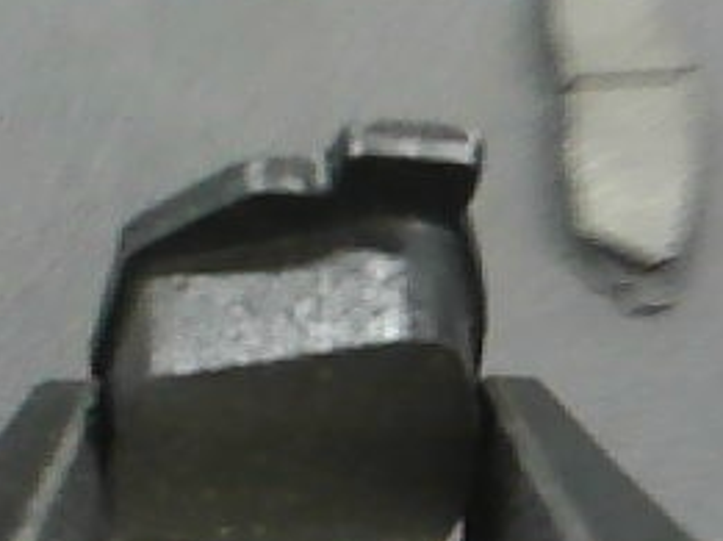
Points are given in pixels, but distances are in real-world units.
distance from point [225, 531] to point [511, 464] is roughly 2.6 centimeters
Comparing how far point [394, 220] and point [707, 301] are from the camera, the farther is point [707, 301].
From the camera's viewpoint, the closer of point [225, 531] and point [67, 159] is point [225, 531].
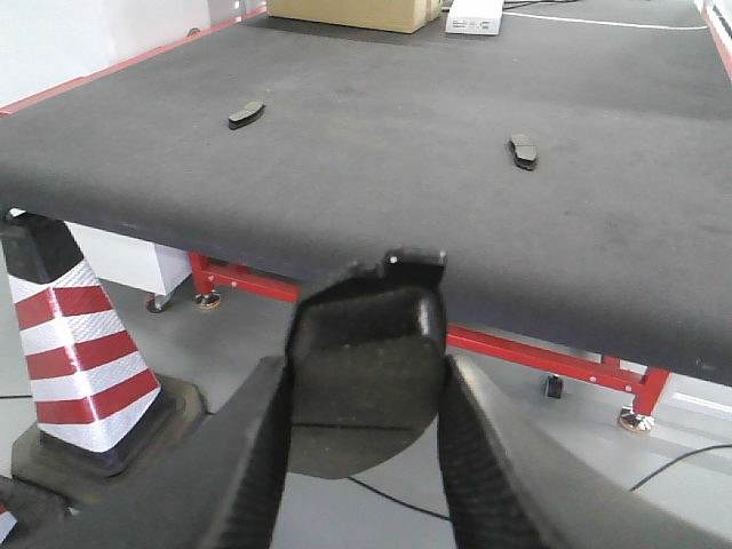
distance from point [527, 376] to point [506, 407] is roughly 167.0 centimeters
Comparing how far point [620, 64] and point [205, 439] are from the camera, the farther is point [620, 64].
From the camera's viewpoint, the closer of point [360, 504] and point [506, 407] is point [506, 407].
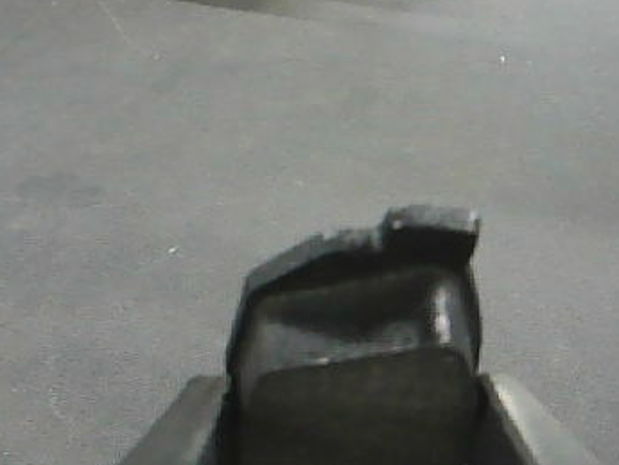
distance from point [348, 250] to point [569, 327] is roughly 48.2 centimeters
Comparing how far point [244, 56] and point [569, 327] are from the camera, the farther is point [244, 56].
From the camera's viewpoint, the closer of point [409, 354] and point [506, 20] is point [409, 354].
